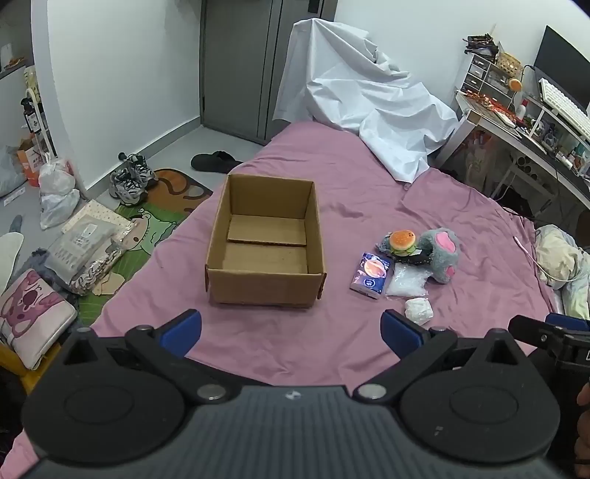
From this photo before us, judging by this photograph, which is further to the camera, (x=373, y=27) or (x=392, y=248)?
(x=373, y=27)

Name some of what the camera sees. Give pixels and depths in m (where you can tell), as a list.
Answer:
- white sheet [361, 92]: 0.829 m
- white crumpled wad [419, 310]: 0.379 m
- clear plastic bag [408, 282]
- pink bedsheet [295, 339]: 0.369 m
- cluttered desk [535, 122]
- plush burger [403, 242]: 0.437 m

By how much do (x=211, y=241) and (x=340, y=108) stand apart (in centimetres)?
66.0

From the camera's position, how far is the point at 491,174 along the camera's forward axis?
2.927 feet

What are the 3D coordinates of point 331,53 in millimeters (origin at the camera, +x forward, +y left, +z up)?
(748, -132, 645)

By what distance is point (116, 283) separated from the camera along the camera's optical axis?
0.82 m

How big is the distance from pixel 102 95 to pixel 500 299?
5.106 ft

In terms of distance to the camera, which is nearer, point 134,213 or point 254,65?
point 134,213

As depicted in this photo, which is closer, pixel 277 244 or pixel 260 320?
pixel 260 320

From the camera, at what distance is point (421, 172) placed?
0.68m

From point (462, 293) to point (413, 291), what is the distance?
11.9cm

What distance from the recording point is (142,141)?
1.24 m

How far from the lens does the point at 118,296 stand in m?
0.37

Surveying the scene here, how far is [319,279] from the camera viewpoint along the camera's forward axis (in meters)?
0.34

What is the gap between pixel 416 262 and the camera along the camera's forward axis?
424 millimetres

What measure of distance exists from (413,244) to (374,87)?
68.4 centimetres

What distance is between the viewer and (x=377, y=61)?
847mm

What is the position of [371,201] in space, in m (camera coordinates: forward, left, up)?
(0.579, -0.173, 0.098)
